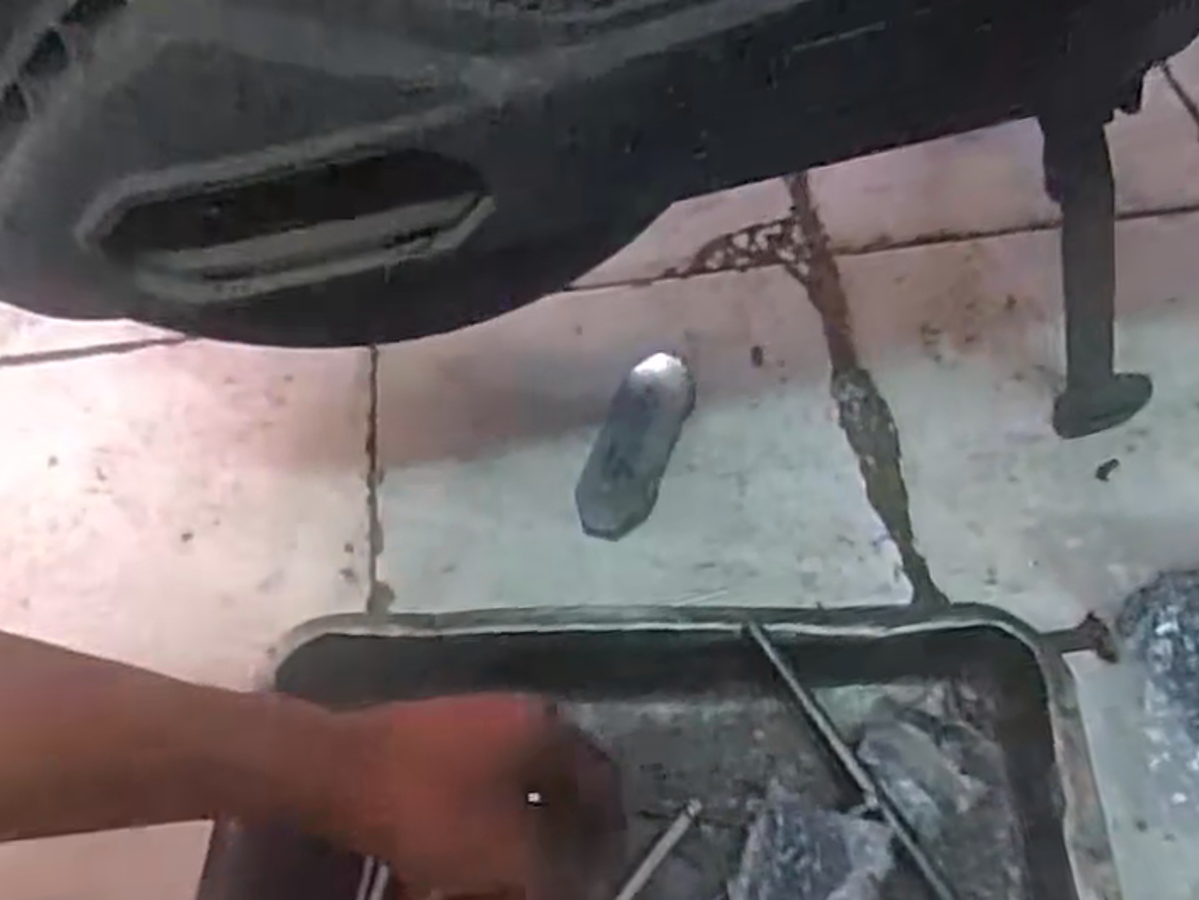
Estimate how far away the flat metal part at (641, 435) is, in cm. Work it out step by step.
Edges: (674, 354), (597, 538)
Physical size ≈ 12.0 cm
Size in the image = √((674 - 597)² + (538 - 354)²) = 199 px
Focal length ≈ 1100 px
Depth = focal length · physical size / size in the image = 1100 · 12.0 / 199 = 66.3 cm
